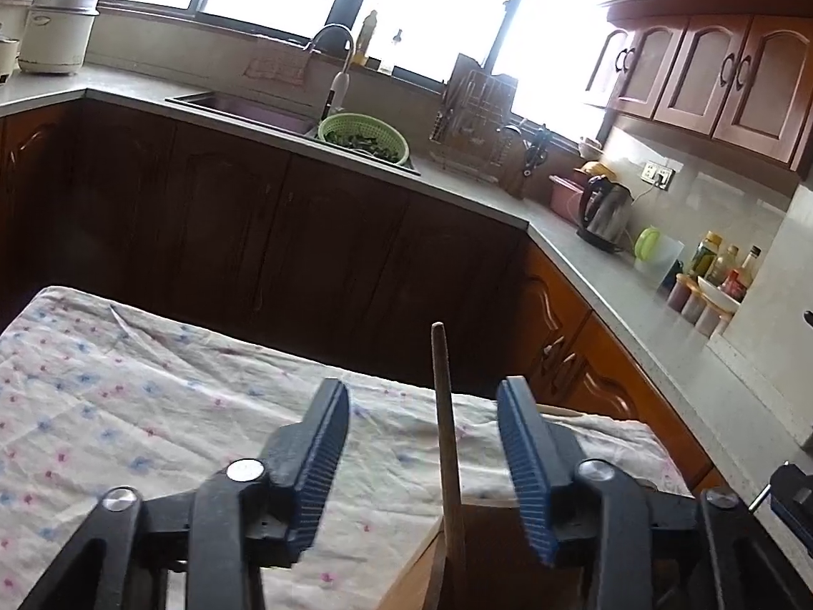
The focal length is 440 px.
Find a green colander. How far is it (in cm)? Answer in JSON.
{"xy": [342, 124], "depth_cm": 143.1}
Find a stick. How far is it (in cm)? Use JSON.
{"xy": [449, 492], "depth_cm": 15.0}
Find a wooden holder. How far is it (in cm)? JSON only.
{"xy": [520, 608], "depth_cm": 16.3}
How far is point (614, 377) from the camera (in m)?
0.777
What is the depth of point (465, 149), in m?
1.579
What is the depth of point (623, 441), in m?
0.508
